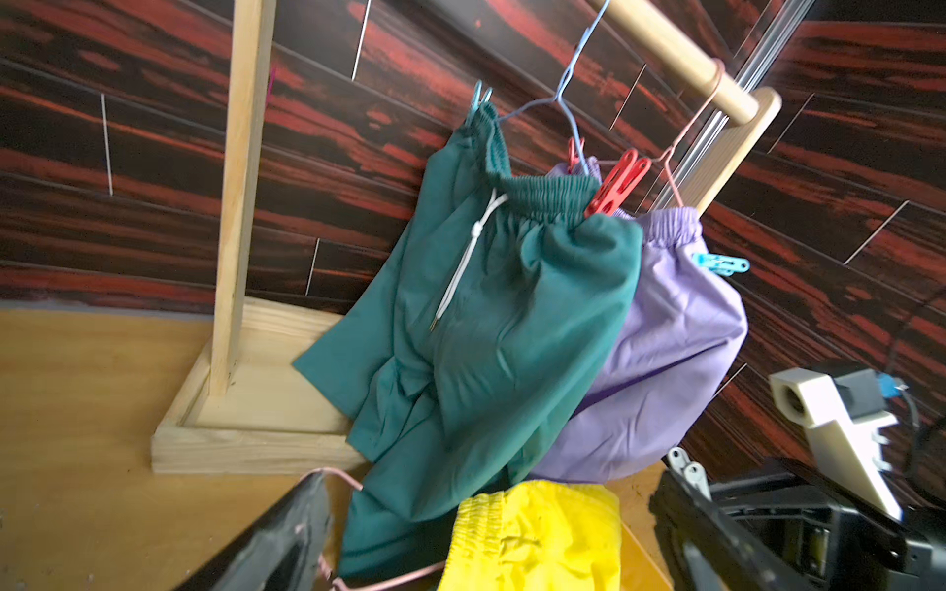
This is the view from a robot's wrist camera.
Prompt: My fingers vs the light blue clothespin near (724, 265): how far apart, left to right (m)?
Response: I'd say 0.249 metres right.

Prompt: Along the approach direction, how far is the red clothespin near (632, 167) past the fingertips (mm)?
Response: Estimated 204 millimetres.

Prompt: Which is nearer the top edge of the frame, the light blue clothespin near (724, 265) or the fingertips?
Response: The light blue clothespin near (724, 265) is closer to the top edge than the fingertips.

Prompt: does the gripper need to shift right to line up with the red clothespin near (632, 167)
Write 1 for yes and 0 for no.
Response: 1

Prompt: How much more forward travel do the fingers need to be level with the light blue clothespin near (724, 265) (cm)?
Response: I'd say 25.9 centimetres.

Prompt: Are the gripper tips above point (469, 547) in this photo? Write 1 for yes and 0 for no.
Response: 1.

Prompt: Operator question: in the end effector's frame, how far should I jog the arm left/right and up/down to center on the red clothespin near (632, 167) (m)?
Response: The gripper should go 0.112 metres right and 0.058 metres up.

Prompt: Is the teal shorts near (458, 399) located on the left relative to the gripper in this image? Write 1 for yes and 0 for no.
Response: 1

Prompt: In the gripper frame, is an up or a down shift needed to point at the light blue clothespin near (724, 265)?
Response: You'd move down.

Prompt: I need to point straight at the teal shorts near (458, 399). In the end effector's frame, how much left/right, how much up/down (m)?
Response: Aligning the claw with the teal shorts near (458, 399) in the gripper's own frame takes 0.027 metres left and 0.156 metres down.

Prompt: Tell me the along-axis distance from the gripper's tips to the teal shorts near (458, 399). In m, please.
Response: I'd say 0.203 metres.

